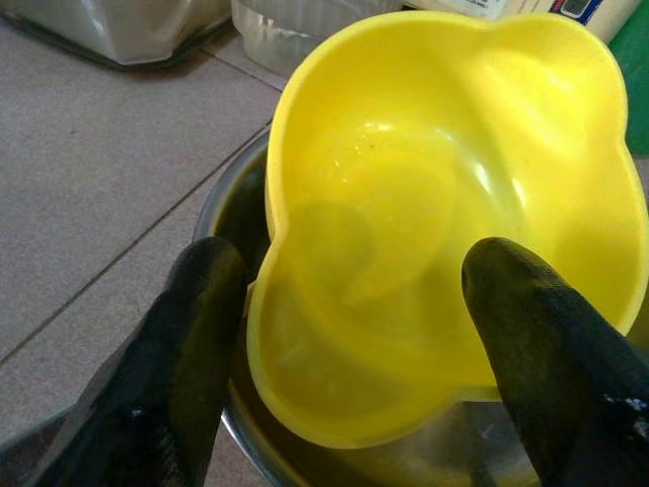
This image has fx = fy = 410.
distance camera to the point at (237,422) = 9.4 cm
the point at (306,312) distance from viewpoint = 10.4 cm
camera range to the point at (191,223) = 17.6 cm
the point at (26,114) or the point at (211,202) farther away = the point at (26,114)
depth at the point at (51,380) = 13.6 cm
